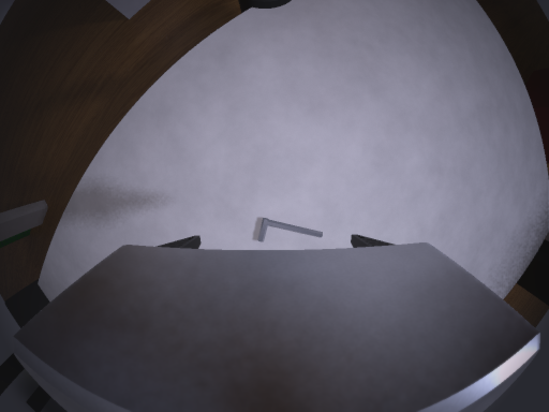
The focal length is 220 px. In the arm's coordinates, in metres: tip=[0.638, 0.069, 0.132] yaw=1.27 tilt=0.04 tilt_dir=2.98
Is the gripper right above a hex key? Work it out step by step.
Hex key: pixel (285, 226)
Where the gripper would land: (276, 198)
Gap right in the picture ≈ 0.012 m
Gap up in the picture ≈ -0.035 m
Picture right, in the arm's axes = (cos(yaw), sin(yaw)) = (cos(1.27), sin(1.27)) = (0.296, 0.955)
Picture up, in the arm's axes = (-sin(yaw), cos(yaw)) = (-0.955, 0.296)
Move = gap right · picture right + gap up · picture up = 0.012 · (0.296, 0.955) + (-0.035) · (-0.955, 0.296) = (0.037, 0.001) m
Target = tip + move = (0.638, 0.069) + (0.037, 0.001) = (0.675, 0.070) m
Distance to move = √(0.037² + 0.001²) = 0.037 m
Lined up (within 0.02 m)? 0.037 ≥ 0.02, so no
